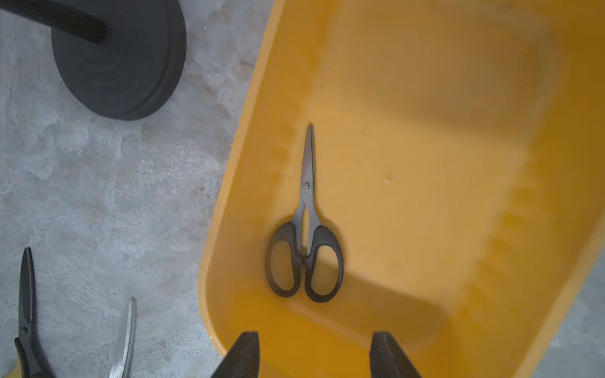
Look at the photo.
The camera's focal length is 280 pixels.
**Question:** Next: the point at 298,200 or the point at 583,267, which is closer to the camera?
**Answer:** point at 583,267

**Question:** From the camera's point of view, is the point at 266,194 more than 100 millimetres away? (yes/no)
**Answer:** Yes.

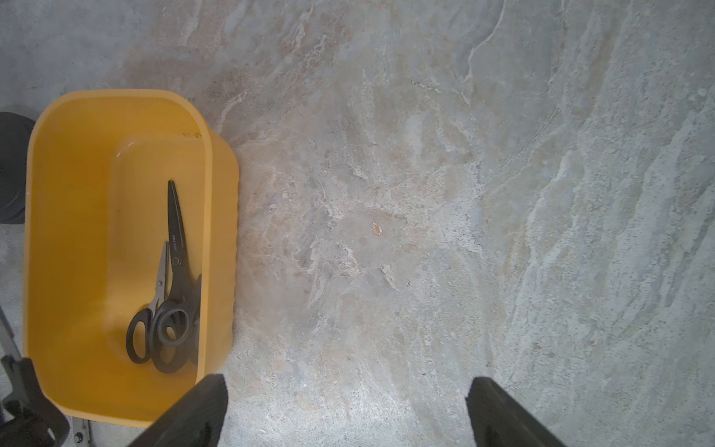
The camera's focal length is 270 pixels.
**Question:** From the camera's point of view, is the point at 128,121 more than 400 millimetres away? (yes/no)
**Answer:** No.

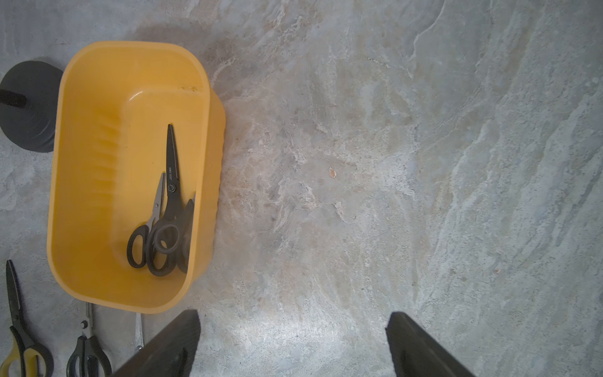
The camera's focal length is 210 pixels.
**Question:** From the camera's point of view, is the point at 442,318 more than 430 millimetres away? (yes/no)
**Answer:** No.

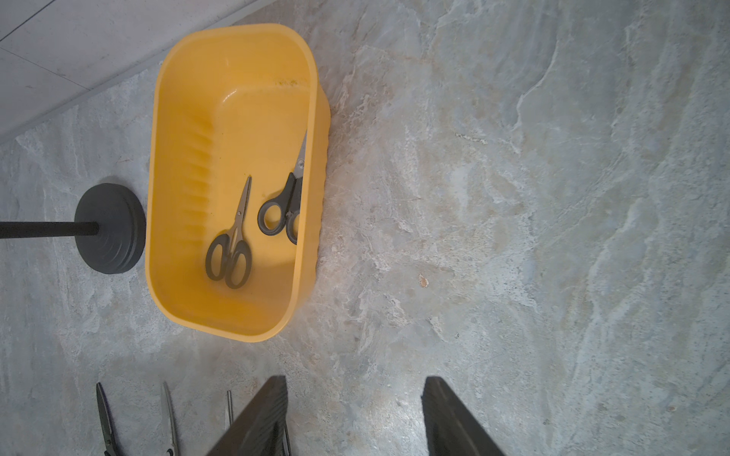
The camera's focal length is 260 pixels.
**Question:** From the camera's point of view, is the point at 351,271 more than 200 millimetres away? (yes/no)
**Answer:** Yes.

